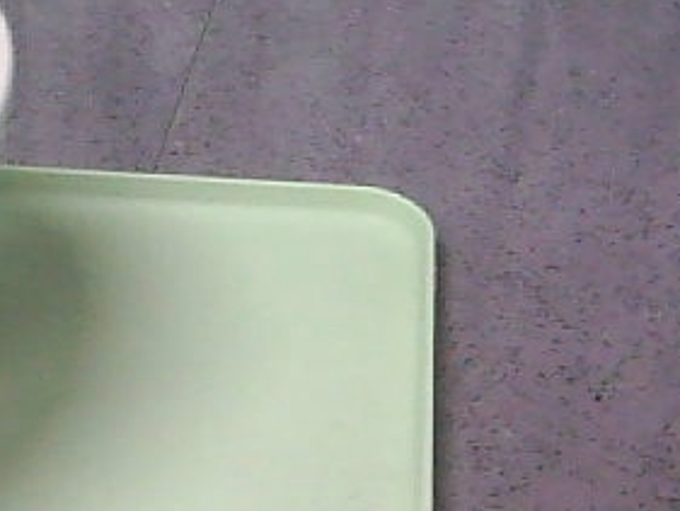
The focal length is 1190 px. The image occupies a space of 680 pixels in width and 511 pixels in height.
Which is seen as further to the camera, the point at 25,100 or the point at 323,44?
the point at 323,44

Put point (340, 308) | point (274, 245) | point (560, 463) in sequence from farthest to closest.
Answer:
point (274, 245) → point (340, 308) → point (560, 463)

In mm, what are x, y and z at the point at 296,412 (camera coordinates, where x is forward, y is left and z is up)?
(411, 15, -54)

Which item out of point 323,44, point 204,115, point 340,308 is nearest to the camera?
point 340,308

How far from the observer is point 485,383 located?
1.401 feet

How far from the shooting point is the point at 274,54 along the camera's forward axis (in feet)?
2.067

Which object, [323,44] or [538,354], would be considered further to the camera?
[323,44]

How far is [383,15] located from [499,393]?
309mm

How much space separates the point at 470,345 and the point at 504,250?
2.48 inches

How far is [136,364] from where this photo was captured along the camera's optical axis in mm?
431

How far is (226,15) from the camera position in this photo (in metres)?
0.666

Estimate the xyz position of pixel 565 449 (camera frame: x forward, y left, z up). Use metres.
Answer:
(0.401, -0.076, -0.066)

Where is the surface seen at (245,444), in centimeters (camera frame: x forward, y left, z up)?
(40.0, 3.1, -6.3)

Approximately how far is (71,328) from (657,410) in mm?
215

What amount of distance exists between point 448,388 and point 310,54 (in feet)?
0.862

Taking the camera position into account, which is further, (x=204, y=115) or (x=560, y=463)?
(x=204, y=115)

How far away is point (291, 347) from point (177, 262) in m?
0.069

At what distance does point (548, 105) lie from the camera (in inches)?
23.33

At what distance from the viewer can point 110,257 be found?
482 mm

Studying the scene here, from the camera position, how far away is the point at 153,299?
0.461 metres

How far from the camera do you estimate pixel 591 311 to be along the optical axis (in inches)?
18.13

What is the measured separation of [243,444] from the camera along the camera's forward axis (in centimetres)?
40.0

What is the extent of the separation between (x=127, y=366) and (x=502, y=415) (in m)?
0.135
